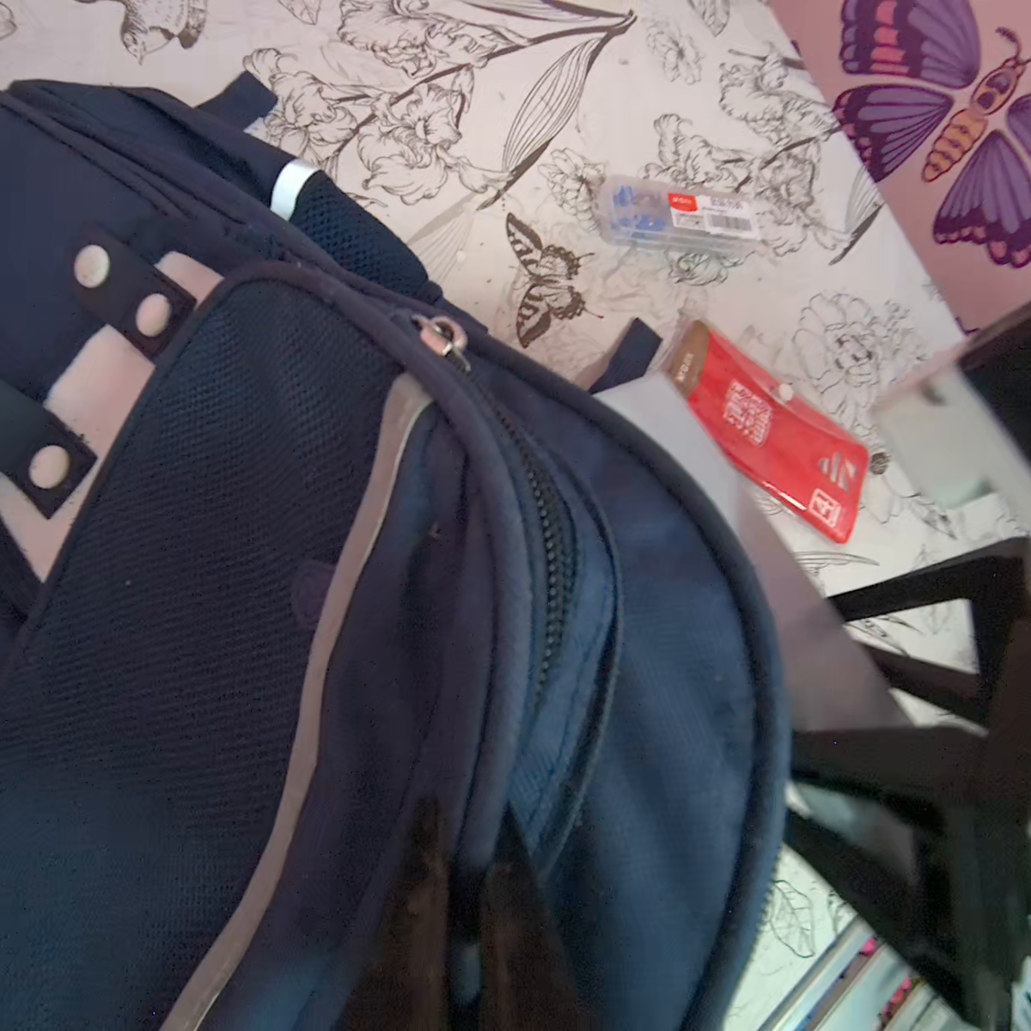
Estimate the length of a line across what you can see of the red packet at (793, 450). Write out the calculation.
Physical size ≈ 16.7 cm
Endpoints: (674, 353), (858, 504)
Size in pixels = √((858 - 674)² + (504 - 353)²) = 238 px
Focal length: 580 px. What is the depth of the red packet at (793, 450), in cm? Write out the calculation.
Distance = focal length · physical size / size in pixels = 580 · 16.7 / 238 = 40.7 cm
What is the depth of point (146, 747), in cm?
15.5
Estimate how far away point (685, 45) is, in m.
0.482
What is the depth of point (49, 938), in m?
0.160
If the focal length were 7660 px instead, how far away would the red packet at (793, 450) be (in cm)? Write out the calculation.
Distance = focal length · physical size / size in pixels = 7660 · 16.7 / 238 = 537.5 cm
